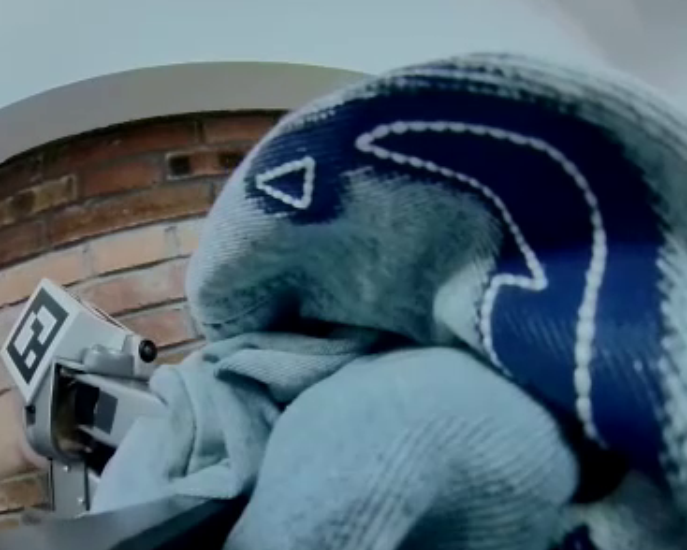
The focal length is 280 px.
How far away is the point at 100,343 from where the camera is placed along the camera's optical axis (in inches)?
6.17

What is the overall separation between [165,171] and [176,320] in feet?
0.712

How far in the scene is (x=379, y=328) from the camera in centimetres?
9.7

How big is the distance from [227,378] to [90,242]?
381 mm

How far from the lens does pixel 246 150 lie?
43.1 cm

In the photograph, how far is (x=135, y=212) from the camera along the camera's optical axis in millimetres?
349

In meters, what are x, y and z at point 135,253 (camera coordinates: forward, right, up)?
(0.340, -0.277, 0.042)

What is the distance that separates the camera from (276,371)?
9.2cm

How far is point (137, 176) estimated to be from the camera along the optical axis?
0.358 metres

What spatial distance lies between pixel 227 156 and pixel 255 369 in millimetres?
414

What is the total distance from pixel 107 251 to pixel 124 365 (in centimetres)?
25.3

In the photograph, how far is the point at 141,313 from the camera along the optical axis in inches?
12.89

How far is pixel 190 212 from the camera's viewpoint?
0.380 m

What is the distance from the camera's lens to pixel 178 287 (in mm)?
356

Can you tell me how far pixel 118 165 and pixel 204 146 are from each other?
127 mm

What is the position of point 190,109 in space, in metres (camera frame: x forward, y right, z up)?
(0.360, -0.207, 0.240)

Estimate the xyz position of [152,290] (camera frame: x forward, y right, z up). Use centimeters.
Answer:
(33.9, -25.4, -1.0)

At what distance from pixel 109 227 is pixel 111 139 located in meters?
0.141
